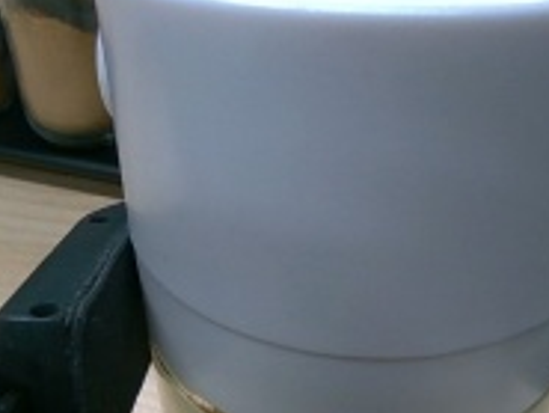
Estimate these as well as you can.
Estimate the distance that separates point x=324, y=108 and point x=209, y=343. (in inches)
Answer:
1.3 inches
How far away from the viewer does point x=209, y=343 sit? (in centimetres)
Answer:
7.1 centimetres
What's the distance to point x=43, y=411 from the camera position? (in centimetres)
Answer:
6.9 centimetres
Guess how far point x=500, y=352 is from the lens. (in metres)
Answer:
0.066 metres
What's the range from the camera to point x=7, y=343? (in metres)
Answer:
0.067 metres
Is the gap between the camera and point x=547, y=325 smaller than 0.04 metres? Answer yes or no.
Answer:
no
